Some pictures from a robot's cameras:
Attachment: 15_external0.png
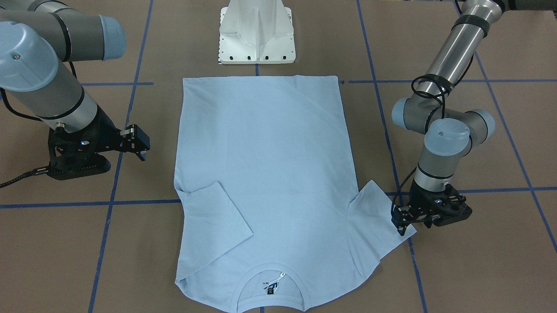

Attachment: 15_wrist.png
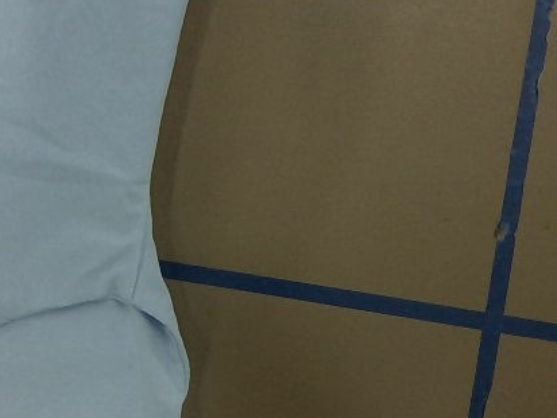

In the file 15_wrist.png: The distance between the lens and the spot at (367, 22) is 34.7 cm.
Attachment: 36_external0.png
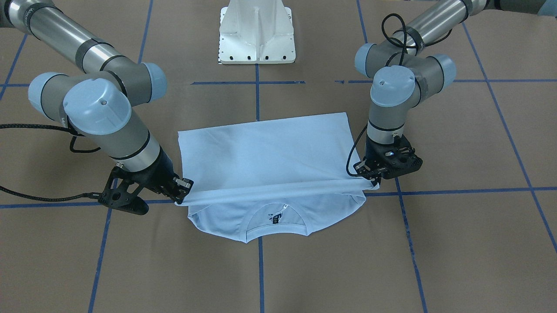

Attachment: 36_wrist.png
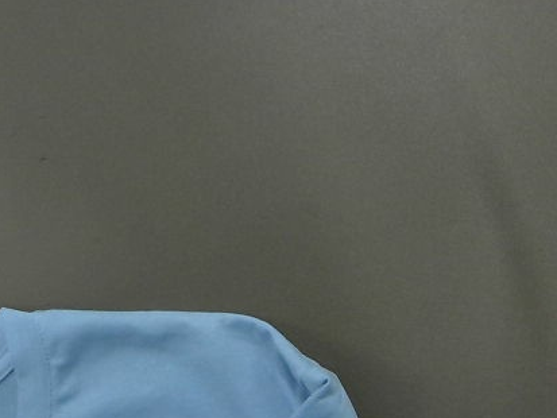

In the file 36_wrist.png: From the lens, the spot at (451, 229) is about 27.5 cm away.
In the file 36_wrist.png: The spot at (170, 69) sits 30.1 cm from the camera.
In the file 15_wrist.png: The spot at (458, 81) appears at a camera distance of 34.8 cm.
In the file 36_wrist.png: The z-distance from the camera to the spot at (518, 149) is 27.3 cm.
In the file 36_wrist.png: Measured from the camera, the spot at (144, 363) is 29.0 cm away.
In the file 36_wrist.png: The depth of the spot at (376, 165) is 28.2 cm.
